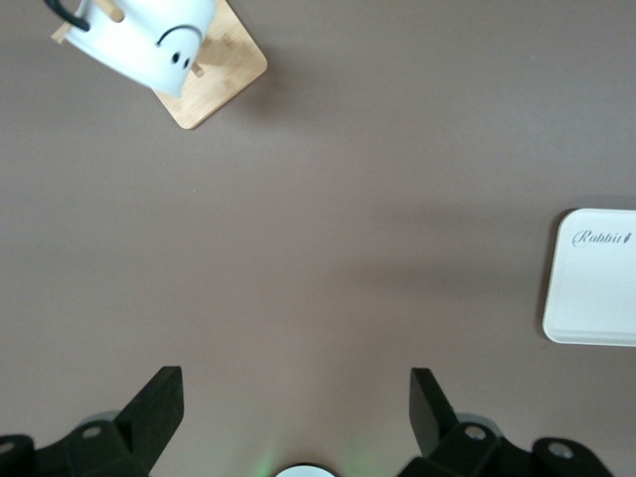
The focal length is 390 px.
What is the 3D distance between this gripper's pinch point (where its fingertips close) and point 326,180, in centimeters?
45.4

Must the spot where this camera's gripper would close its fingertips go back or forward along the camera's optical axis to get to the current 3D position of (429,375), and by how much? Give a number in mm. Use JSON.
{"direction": "back", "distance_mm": 23}

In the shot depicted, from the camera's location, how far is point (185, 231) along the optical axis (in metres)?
0.612

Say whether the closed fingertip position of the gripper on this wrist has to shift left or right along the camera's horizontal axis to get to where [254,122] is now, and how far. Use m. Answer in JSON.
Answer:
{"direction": "left", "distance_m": 0.089}

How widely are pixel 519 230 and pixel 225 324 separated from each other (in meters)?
0.497

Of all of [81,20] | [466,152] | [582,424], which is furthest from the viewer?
[582,424]

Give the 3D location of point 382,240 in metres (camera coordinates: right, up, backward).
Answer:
(0.096, 0.003, -0.607)

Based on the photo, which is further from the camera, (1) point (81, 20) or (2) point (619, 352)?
(2) point (619, 352)

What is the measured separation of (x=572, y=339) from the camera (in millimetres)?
624

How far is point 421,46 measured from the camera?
1.789 feet

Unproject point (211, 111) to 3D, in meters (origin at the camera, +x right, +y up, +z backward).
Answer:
(-0.162, 0.193, -0.565)

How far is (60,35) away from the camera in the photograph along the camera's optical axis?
1.111 feet

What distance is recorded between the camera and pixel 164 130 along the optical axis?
0.581 meters

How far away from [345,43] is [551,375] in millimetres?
628

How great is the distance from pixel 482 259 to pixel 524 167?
153 millimetres

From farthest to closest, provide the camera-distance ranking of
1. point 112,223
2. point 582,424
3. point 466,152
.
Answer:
point 582,424, point 112,223, point 466,152

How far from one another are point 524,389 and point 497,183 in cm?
35.6

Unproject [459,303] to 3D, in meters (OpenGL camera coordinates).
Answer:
(0.225, -0.099, -0.624)

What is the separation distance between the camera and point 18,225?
618mm

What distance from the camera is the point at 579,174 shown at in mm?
576

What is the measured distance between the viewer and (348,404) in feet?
2.194

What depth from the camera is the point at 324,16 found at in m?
0.541

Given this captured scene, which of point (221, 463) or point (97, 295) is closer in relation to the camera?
point (97, 295)

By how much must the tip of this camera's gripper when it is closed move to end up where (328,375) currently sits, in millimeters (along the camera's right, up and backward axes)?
(23, -164, -494)

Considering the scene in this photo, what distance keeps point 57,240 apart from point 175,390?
0.610m

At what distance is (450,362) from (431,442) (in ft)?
1.882
